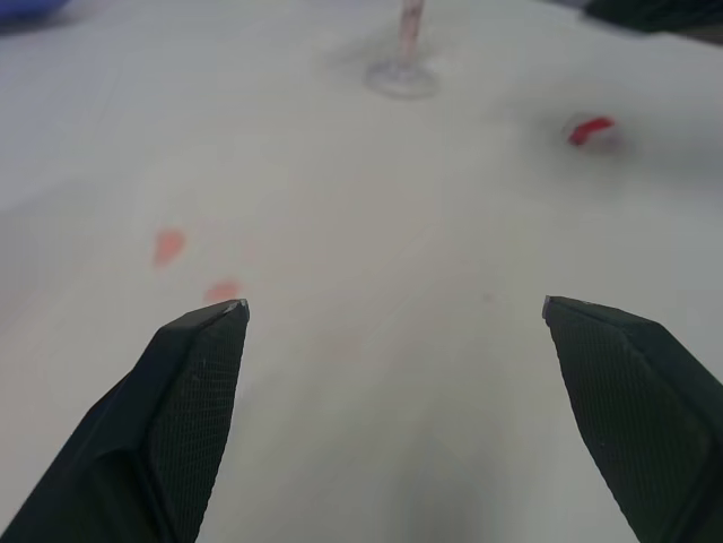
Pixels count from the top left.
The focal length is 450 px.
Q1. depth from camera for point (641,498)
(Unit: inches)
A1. 2.7 in

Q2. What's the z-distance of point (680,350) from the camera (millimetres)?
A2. 70 mm

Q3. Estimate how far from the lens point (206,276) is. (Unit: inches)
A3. 8.3 in

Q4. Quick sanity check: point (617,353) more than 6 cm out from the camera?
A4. Yes

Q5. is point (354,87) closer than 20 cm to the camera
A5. No

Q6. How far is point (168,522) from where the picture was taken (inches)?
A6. 2.4 in

